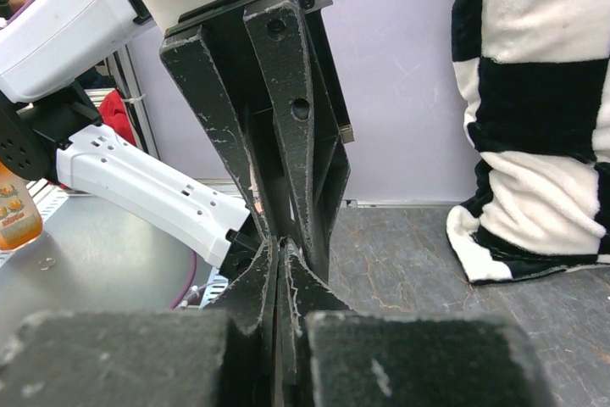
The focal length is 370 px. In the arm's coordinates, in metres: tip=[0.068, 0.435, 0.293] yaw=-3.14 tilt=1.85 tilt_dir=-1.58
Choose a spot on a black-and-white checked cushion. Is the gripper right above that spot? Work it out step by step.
Black-and-white checked cushion: at (547, 54)
Going straight down, the gripper lands: below the image
Gap right in the image ~ 0.275 m
Gap up in the image ~ 0.287 m
Image right, in the arm's axes = (cos(yaw), sin(yaw)) = (cos(-3.14), sin(-3.14)) = (-1.000, -0.002)
Image up, in the arm's axes = (-sin(yaw), cos(yaw)) = (0.002, -1.000)
Move = gap right * image right + gap up * image up = 0.275 * (-1.000, -0.002) + 0.287 * (0.002, -1.000) = (-0.274, -0.288) m
Goal = tip + move = (0.068, 0.435) + (-0.274, -0.288) = (-0.206, 0.147) m
Length of the move = sqrt((-0.274)**2 + (-0.288)**2) = 0.398 m
Lined up (within 0.02 m)? 0.398 >= 0.02, so no
